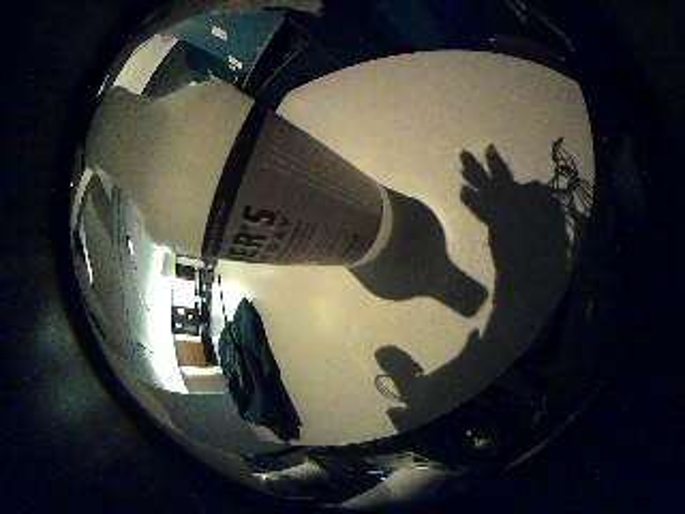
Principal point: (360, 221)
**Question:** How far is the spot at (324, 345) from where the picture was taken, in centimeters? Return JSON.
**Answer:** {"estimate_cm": 13.8}

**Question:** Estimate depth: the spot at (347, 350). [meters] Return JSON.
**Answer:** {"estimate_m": 0.122}

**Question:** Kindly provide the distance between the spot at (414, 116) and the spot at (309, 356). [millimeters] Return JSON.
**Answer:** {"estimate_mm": 289}

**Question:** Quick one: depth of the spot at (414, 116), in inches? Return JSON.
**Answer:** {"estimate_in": 5.6}

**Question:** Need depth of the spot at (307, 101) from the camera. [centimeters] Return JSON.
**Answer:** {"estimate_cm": 33.4}

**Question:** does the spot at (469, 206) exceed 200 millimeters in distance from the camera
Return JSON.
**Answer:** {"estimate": false}

